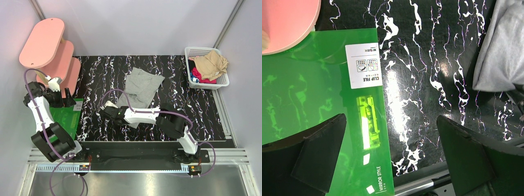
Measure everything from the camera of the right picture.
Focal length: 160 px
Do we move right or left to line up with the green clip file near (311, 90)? Left.
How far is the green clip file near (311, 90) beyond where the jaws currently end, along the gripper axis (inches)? 3.6 inches.
